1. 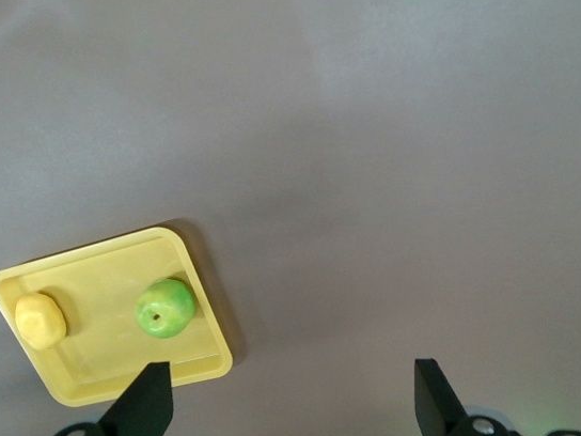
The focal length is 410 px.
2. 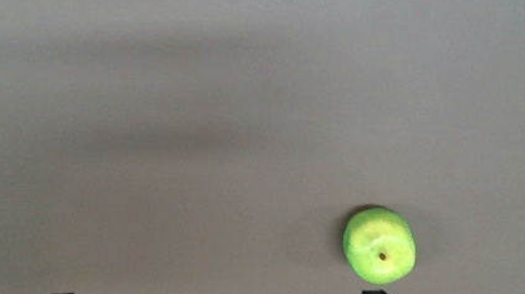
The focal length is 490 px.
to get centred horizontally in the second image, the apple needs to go left.
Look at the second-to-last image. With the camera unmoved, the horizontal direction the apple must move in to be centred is right.
